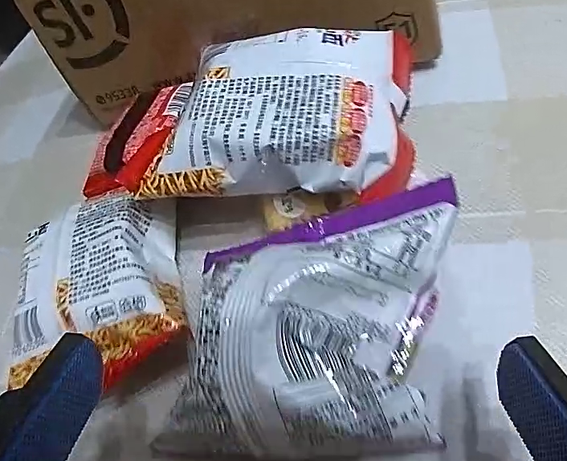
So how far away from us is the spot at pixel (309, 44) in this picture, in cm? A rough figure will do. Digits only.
16
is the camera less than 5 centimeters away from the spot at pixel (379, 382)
No.
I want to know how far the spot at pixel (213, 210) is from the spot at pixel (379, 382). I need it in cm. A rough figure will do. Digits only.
11
